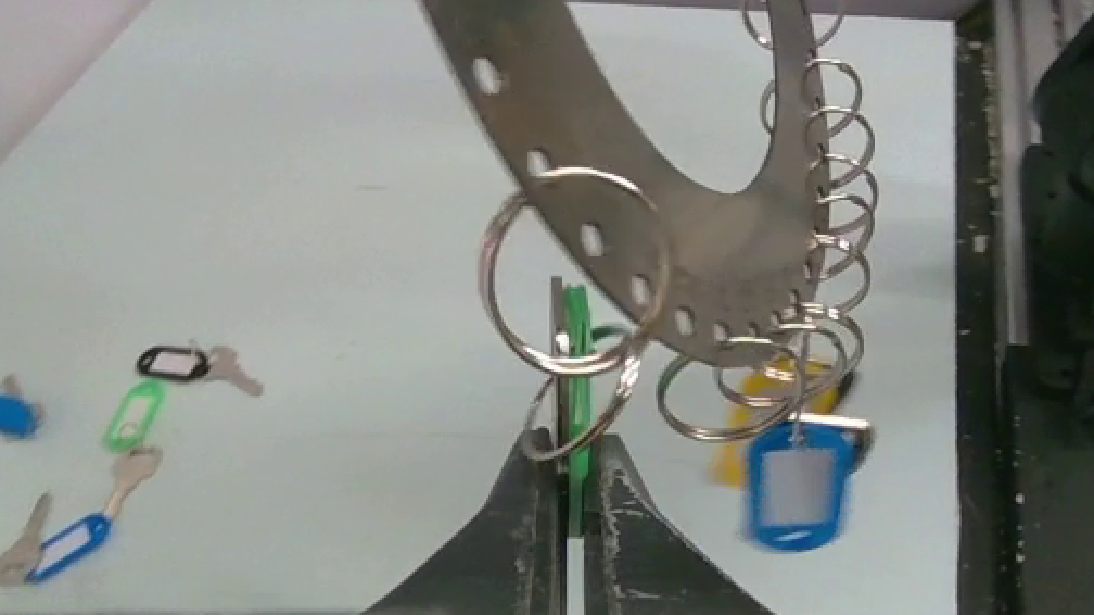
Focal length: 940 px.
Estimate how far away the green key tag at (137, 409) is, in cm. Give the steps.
True size: about 4.7 cm
Edge pixels: (116, 453), (152, 381)
Size in pixels = sqrt((152 - 116)^2 + (453 - 381)^2) = 80 px
Distance from the camera = focal length * true size / size in pixels = 940 * 4.7 / 80 = 55.2 cm
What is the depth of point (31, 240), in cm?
65.3
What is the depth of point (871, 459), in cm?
48.4
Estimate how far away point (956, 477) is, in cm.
47.8
